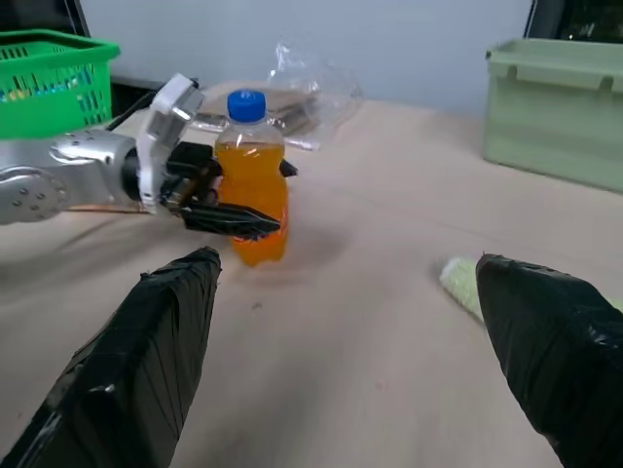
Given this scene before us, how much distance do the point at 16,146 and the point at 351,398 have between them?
0.314 meters

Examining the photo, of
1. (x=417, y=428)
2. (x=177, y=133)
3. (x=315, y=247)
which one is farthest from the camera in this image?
(x=315, y=247)

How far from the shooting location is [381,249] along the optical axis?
37.0cm

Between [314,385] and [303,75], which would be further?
[303,75]

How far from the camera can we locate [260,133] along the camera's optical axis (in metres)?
0.292

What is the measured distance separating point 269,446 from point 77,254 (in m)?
0.269

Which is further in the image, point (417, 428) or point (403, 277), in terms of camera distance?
point (403, 277)

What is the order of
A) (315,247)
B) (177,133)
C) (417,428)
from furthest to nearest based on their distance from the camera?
1. (315,247)
2. (177,133)
3. (417,428)

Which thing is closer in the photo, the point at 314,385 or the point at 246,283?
the point at 314,385

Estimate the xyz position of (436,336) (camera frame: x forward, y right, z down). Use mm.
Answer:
(283, 93, 74)

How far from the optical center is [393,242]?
37.8 cm

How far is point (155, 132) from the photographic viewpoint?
0.285m

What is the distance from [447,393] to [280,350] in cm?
11.4

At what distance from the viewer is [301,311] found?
1.004 feet

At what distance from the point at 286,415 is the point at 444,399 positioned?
0.326 feet

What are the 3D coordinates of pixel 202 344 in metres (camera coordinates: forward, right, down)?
(0.085, -0.023, 0.024)

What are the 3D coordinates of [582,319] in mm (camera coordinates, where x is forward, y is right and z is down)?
(64, 46, 14)

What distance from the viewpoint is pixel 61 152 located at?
30.0 cm

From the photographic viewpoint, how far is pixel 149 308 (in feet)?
0.220

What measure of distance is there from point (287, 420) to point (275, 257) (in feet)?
0.508

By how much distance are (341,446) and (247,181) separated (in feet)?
0.634

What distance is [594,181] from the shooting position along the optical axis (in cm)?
45.0

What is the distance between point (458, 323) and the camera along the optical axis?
0.959 feet
